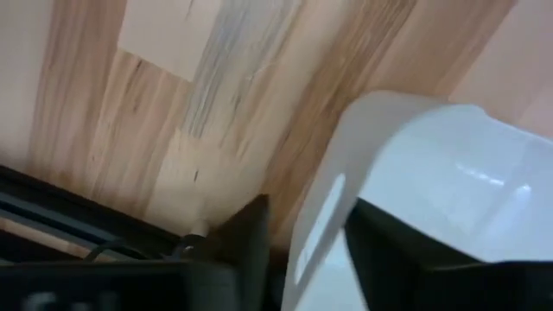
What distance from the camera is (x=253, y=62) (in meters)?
0.16

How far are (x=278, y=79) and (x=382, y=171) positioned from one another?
0.270ft

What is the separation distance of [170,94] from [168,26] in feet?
0.12

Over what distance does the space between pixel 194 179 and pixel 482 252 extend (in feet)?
0.66

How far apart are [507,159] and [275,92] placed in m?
0.14

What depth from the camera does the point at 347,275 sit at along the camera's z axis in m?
0.19

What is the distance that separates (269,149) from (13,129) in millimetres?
164

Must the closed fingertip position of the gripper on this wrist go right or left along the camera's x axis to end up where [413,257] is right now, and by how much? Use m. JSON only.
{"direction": "right", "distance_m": 0.019}

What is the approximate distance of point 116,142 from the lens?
0.585 feet

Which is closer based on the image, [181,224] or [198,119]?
[198,119]

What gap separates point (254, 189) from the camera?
189 mm

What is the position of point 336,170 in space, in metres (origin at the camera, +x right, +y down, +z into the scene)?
(0.035, 0.007, 0.169)

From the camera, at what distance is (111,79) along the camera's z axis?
163 millimetres

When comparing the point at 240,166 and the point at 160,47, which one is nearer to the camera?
the point at 160,47

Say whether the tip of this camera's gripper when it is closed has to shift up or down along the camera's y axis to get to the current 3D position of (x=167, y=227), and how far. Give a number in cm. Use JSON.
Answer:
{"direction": "down", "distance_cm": 3.2}

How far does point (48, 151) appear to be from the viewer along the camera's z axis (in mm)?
182

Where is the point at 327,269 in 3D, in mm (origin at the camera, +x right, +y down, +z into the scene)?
(33, 76, 192)

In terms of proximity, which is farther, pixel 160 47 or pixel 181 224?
pixel 181 224

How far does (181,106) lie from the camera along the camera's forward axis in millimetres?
168

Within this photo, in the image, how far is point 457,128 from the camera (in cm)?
15.7

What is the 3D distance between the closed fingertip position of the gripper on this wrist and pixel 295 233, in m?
0.09

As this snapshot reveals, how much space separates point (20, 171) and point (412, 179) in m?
0.26

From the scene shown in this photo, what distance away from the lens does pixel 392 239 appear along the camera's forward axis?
68 millimetres

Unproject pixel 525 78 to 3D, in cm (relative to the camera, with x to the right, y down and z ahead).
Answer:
(13.9, -4.5, 15.6)

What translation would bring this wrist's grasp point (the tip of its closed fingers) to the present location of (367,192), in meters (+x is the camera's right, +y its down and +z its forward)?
(0.045, 0.002, 0.064)
